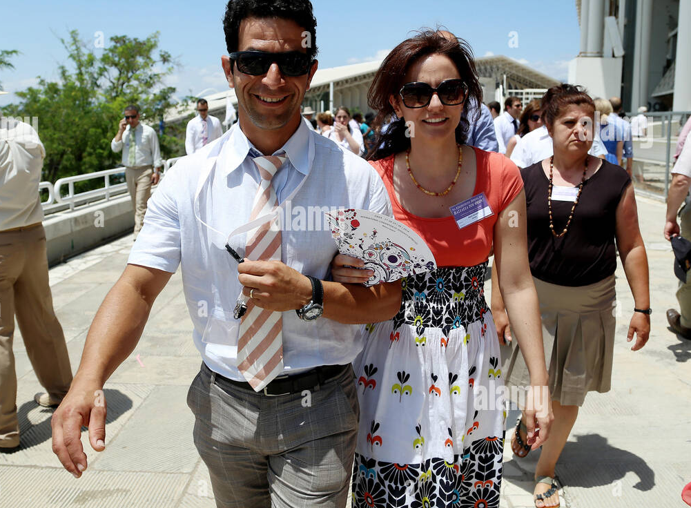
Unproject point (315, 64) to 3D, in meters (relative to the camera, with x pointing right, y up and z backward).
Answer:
(-0.09, 0.59, -2.04)

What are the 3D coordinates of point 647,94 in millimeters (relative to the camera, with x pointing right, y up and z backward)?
(14317, 7574, -32259)

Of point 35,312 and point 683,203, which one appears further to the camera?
point 683,203

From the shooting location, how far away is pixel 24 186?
4.18 meters

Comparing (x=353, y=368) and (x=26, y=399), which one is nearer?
(x=353, y=368)

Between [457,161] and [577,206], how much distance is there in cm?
121

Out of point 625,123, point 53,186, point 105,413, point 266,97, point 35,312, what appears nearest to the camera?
point 105,413

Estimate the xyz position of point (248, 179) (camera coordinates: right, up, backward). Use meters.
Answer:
(-0.29, 0.22, -1.96)

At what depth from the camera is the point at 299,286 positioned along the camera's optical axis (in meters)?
1.77

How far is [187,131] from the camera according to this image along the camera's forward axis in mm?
11907

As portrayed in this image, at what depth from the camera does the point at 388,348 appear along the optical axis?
2.36 metres

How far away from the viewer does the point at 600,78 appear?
33613 mm

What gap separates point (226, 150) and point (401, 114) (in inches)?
34.3

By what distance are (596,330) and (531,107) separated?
4345 mm

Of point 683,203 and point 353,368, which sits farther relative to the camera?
point 683,203

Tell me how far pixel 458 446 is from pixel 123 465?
7.75ft

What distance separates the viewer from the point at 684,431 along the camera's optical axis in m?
4.38

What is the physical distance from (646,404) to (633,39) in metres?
32.7

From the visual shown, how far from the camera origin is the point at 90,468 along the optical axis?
379 centimetres

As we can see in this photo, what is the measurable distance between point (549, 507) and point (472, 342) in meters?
1.59

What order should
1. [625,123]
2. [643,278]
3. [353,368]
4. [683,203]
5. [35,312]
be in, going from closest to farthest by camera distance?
[353,368] → [643,278] → [35,312] → [683,203] → [625,123]

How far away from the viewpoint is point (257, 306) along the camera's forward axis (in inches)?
71.1

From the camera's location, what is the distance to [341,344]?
2015mm
